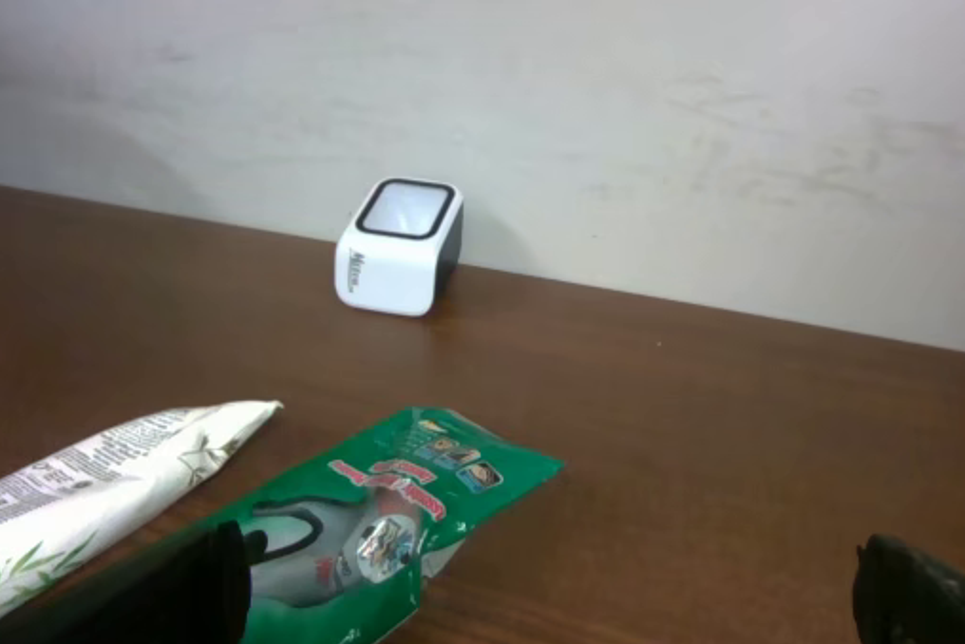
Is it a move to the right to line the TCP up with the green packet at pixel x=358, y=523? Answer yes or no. no
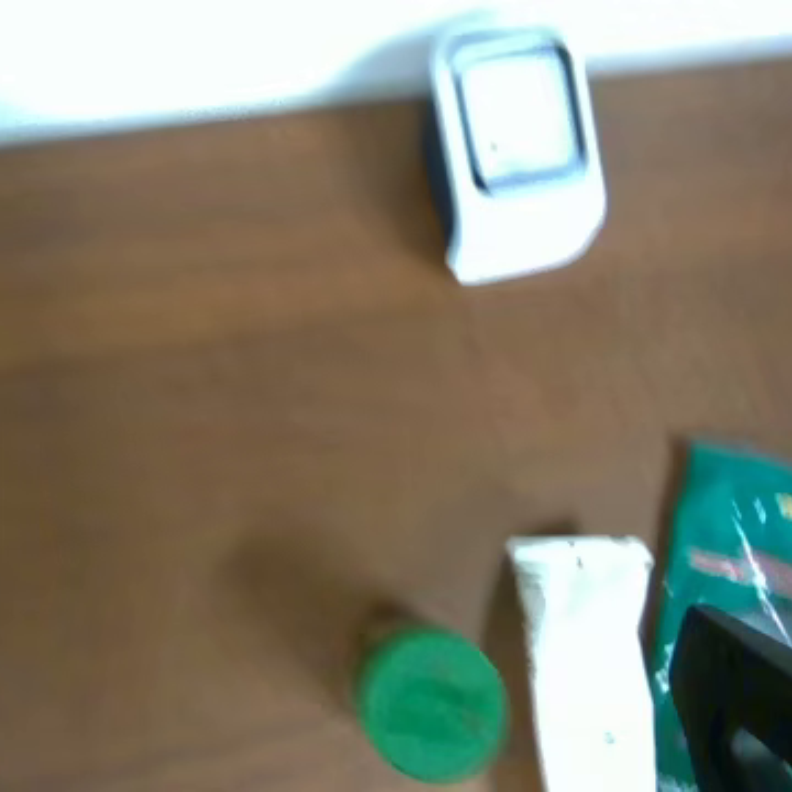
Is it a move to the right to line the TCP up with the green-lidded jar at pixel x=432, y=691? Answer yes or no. yes
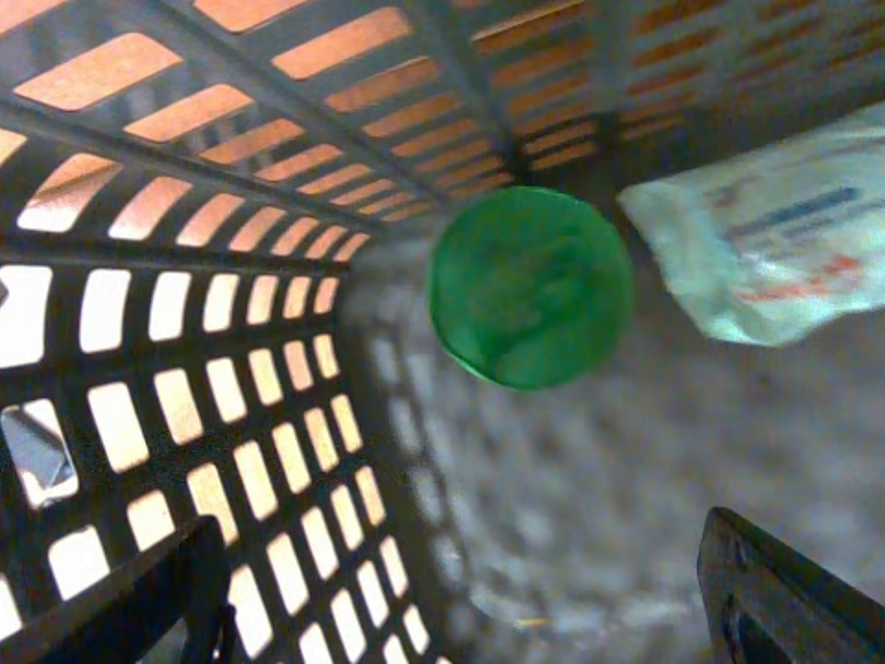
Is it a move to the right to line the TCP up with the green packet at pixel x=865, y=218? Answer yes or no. yes
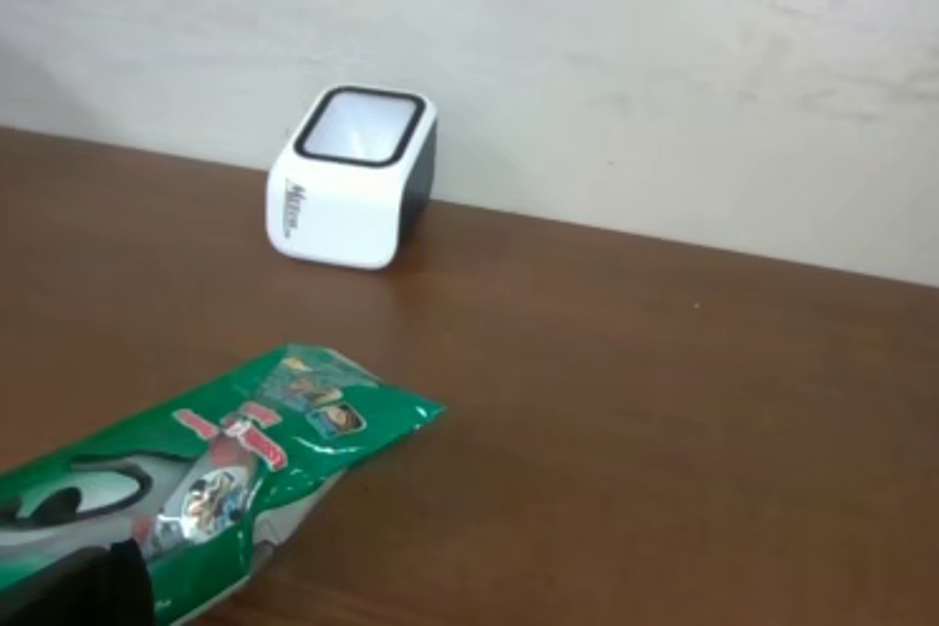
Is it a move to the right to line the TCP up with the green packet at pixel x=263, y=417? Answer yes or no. no
